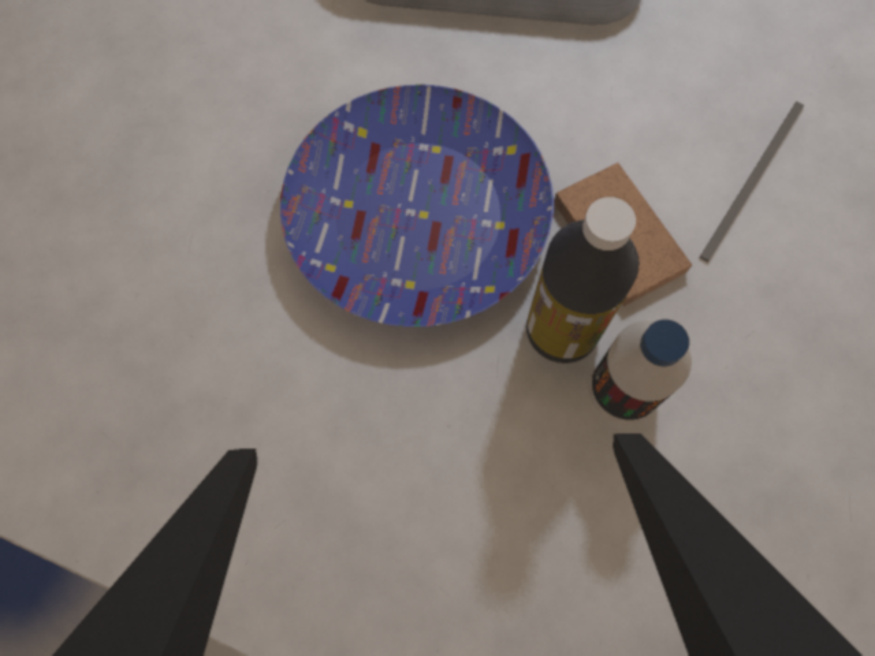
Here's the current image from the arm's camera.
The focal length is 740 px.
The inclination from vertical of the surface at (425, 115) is 58 deg.
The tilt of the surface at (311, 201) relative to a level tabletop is 32 deg.
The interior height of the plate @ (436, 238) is 3 centimeters.
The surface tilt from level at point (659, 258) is 0 deg.
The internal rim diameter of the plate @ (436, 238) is 24 centimeters.
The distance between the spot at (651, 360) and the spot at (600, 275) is 7 centimeters.
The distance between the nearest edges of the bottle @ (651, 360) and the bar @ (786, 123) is 12 centimeters.
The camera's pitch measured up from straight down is 19 deg.
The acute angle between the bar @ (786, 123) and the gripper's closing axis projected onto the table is 53 deg.
